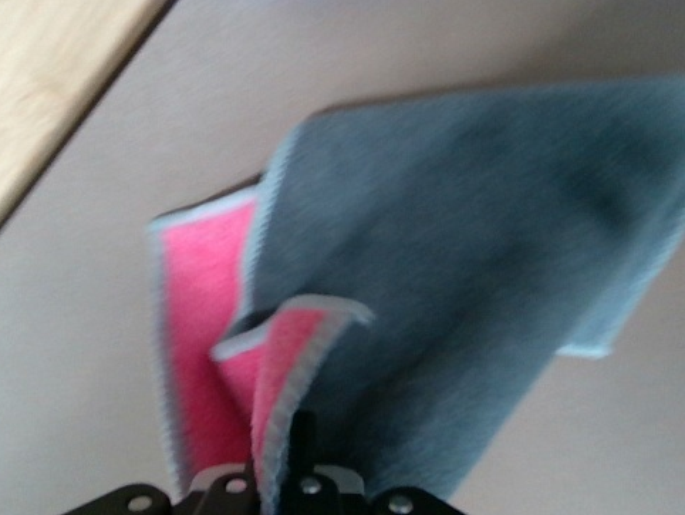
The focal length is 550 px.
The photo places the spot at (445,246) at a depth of 19.6 cm.
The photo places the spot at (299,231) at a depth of 20.0 cm.
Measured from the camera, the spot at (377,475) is 17.5 cm away.
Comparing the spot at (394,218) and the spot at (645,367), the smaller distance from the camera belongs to the spot at (394,218).
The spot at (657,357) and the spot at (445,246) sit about 10.8 cm from each other.
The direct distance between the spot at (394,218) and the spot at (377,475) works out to 8.6 cm.
